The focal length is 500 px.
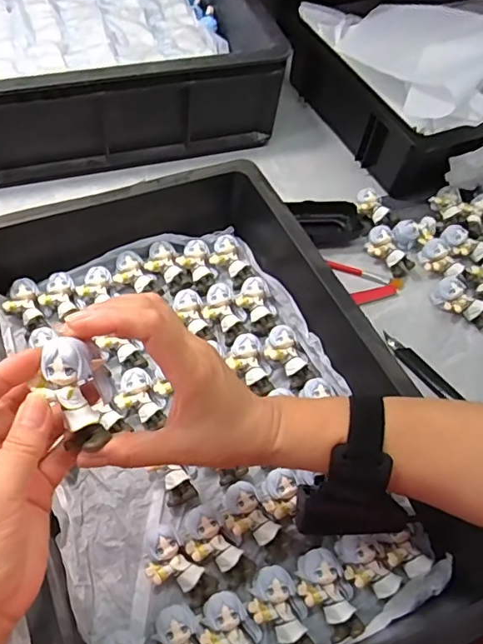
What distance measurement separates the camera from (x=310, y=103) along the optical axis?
745mm

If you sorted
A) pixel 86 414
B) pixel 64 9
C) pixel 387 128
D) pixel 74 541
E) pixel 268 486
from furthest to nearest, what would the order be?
pixel 64 9
pixel 387 128
pixel 268 486
pixel 74 541
pixel 86 414

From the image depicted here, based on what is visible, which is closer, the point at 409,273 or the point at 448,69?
the point at 409,273

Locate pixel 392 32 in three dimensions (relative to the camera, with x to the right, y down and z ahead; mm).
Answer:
(205, -396, 750)

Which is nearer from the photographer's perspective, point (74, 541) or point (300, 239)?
point (74, 541)

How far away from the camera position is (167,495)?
400 mm

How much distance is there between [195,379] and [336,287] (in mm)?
223

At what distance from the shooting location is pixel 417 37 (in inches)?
28.58

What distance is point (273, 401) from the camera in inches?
12.63

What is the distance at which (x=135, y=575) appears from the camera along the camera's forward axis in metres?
0.363

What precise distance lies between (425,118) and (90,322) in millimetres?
604

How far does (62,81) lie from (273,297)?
0.323 metres

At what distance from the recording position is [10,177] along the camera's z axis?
1.964ft

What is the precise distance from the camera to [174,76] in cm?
57.7

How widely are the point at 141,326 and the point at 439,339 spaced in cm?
39.1

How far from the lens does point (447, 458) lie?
0.324 meters

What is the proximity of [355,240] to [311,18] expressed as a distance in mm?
317

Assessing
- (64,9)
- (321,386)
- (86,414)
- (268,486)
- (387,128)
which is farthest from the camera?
(64,9)

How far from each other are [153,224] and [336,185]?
0.250 metres

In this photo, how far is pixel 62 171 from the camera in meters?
0.626

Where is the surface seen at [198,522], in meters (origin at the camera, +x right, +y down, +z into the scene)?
(-0.034, 0.156, 0.373)

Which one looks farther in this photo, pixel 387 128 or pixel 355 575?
pixel 387 128

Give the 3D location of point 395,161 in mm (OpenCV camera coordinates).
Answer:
(180, -189, 634)
